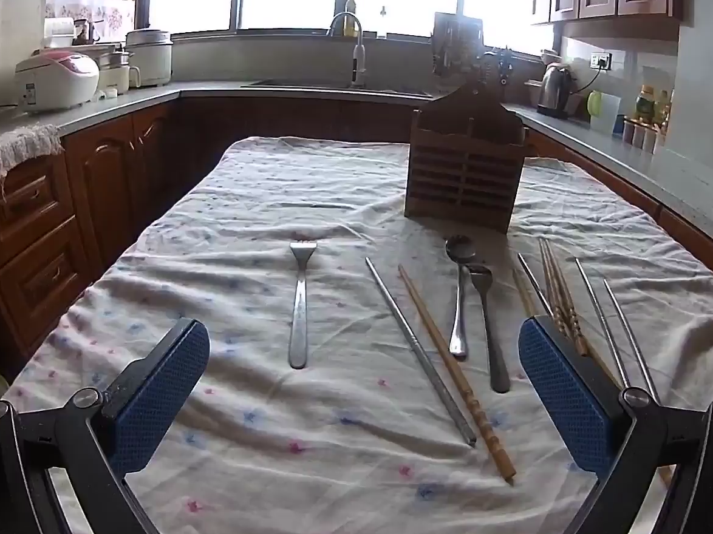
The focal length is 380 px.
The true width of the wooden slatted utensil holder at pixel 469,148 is 0.145m.
